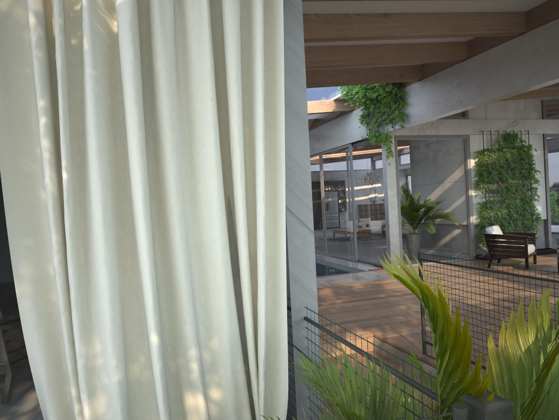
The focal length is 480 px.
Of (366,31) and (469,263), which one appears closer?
(366,31)

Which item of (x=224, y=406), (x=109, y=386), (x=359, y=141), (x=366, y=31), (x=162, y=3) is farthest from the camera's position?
(x=359, y=141)

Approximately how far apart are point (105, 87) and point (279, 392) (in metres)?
1.50

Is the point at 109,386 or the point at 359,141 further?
the point at 359,141

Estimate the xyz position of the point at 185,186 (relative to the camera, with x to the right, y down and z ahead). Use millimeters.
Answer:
(-398, -99, 2058)

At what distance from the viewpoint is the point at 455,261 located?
10.1 meters

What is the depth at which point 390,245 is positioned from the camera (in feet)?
31.8

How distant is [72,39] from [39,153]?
47cm

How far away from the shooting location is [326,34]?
211 inches

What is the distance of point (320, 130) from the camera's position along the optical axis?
12783mm

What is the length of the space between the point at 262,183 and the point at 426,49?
5.83m

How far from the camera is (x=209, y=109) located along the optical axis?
2.02 m

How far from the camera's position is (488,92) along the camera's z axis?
22.4 feet

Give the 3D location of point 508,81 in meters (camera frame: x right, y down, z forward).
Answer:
(3.06, -1.71, 6.48)

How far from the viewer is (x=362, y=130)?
1055 cm

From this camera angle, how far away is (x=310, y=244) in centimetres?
235

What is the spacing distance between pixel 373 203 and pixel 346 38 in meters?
5.46

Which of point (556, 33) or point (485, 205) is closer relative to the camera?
point (556, 33)

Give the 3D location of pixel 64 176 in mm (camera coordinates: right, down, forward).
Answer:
(-809, -126, 1823)

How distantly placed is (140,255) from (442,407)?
1197mm

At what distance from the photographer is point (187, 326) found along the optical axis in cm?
198

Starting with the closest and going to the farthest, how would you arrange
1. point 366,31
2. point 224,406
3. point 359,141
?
1. point 224,406
2. point 366,31
3. point 359,141

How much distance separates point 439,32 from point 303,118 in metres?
4.23
